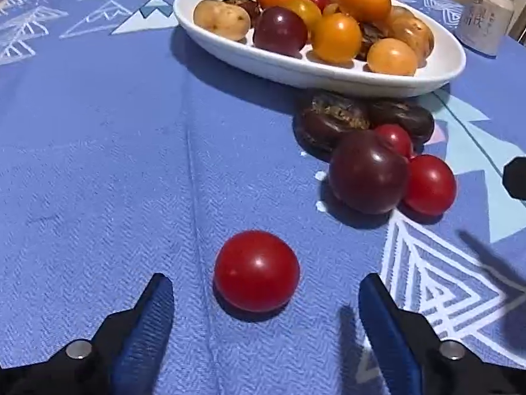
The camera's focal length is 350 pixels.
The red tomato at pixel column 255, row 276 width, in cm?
approx. 2.9 centimeters

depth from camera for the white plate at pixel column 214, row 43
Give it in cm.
approx. 20.7 centimeters

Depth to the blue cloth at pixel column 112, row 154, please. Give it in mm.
approx. 181 millimeters

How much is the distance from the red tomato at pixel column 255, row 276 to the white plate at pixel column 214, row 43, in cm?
approx. 15.5 centimeters

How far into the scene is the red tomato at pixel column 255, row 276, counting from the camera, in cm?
approx. 11.5 centimeters

